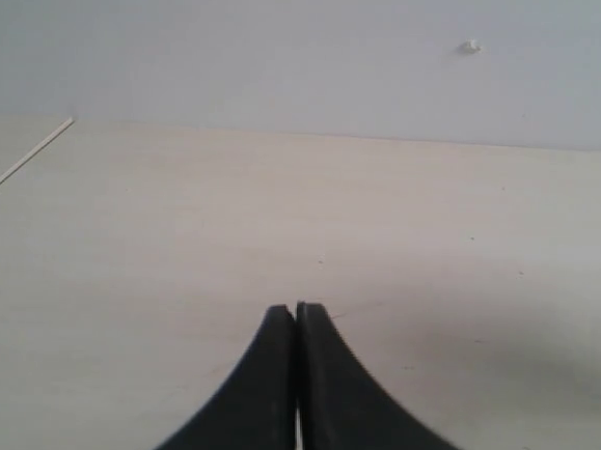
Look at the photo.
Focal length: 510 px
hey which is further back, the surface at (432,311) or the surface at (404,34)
The surface at (404,34), it's more distant.
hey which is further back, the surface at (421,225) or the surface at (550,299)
The surface at (421,225), it's more distant.
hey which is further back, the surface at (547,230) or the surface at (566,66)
The surface at (566,66), it's more distant.
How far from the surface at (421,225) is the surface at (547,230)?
Straight line: 12.1 centimetres.
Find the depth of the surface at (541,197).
Its depth is about 56.0 centimetres.
